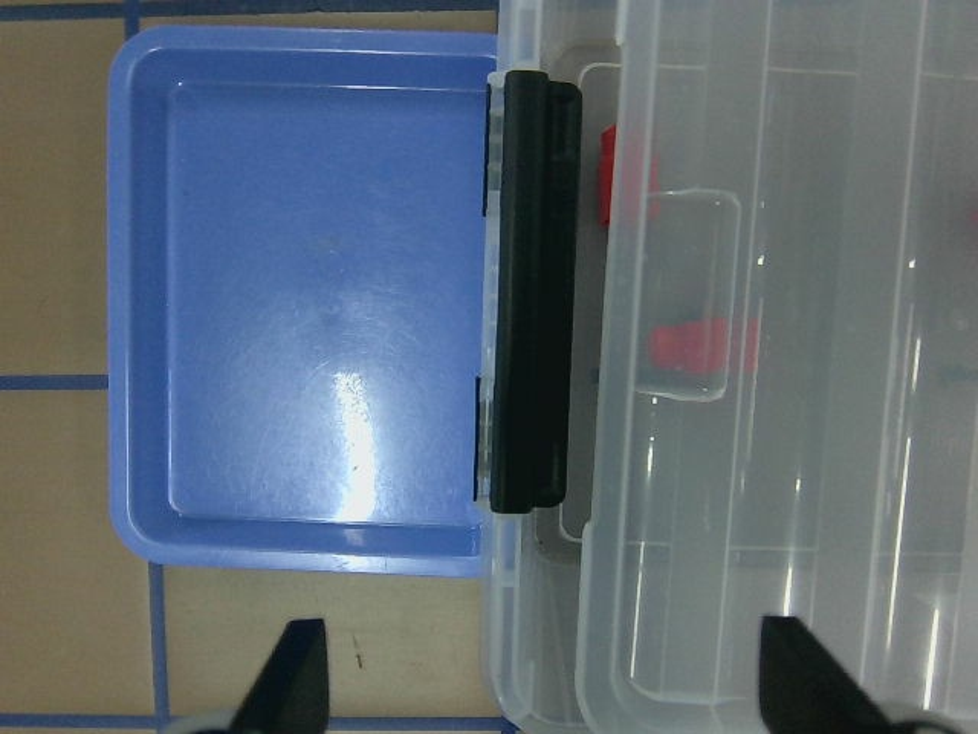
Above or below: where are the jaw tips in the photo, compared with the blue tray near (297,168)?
below

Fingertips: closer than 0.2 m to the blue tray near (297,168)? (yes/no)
no

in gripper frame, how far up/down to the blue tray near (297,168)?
up by 0.154 m

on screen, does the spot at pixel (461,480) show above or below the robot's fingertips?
above

